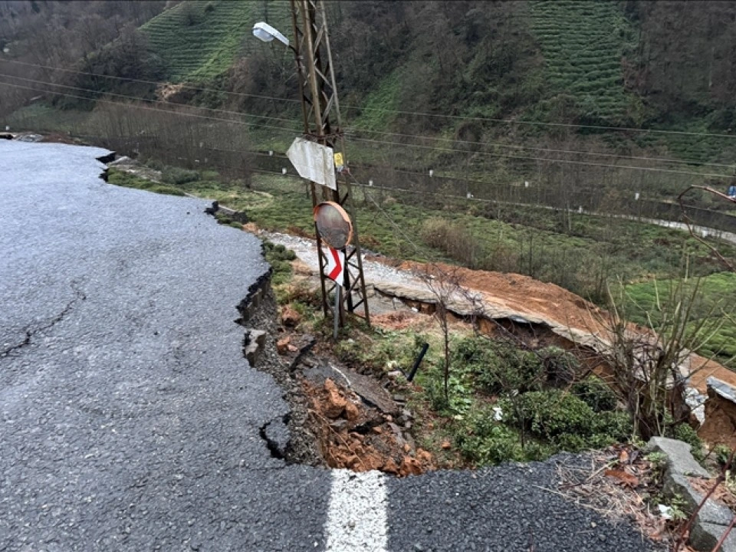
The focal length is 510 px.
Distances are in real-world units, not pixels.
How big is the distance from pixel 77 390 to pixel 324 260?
367 centimetres

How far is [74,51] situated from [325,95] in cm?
3609

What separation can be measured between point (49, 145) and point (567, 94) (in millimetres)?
33082

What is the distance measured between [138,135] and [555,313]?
2268cm

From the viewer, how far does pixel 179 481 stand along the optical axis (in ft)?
13.9

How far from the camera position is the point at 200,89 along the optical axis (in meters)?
30.5

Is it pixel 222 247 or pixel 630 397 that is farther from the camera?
pixel 222 247

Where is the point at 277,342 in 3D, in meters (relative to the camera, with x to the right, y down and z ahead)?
(-1.19, 0.88, 6.89)

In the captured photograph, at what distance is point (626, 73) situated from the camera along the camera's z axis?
37901 millimetres

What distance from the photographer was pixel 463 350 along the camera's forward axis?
757 cm

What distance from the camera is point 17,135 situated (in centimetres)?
2221

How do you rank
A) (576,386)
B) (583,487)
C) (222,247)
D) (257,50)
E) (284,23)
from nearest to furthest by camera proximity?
(583,487) → (576,386) → (222,247) → (257,50) → (284,23)

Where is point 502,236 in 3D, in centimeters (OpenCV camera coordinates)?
(559, -163, 2087)

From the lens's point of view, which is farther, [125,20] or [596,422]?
[125,20]

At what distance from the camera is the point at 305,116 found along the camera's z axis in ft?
22.6

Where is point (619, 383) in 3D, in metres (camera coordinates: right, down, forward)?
(2.70, 1.15, 5.31)

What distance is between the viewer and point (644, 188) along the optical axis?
25.1 meters

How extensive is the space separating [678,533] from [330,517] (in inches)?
95.3

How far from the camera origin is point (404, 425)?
5859mm

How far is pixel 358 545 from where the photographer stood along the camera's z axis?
139 inches

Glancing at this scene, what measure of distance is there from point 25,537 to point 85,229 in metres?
7.47

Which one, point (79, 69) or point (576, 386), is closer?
point (576, 386)

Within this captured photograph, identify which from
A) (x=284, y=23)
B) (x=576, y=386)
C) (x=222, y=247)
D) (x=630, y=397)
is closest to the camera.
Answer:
(x=630, y=397)
